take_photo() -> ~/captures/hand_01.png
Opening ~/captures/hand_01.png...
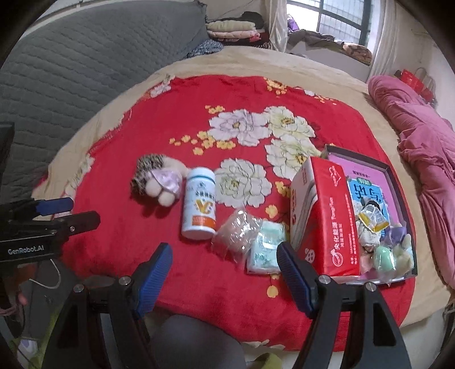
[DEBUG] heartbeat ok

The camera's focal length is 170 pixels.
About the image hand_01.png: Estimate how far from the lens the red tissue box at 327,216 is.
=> 184mm
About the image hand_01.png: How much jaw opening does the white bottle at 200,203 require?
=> 48mm
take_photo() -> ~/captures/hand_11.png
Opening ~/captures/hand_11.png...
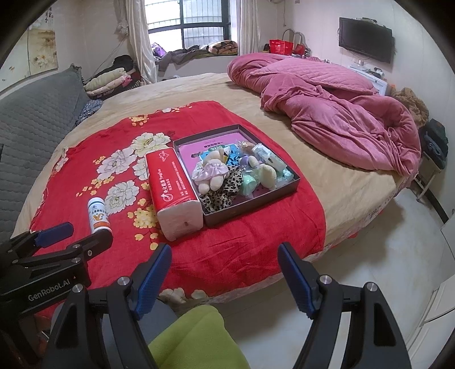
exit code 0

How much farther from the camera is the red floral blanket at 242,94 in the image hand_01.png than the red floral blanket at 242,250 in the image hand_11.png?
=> 214mm
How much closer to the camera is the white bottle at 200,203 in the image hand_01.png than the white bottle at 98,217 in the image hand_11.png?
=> 53mm
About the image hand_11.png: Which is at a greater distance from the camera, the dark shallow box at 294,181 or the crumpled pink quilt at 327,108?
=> The crumpled pink quilt
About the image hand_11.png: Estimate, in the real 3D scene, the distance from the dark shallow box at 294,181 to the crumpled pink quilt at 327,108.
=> 339mm
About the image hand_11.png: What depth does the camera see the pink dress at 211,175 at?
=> 313mm
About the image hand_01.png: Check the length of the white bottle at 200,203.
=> 117mm
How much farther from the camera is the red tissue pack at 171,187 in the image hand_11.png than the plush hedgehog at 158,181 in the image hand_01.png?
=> 41mm
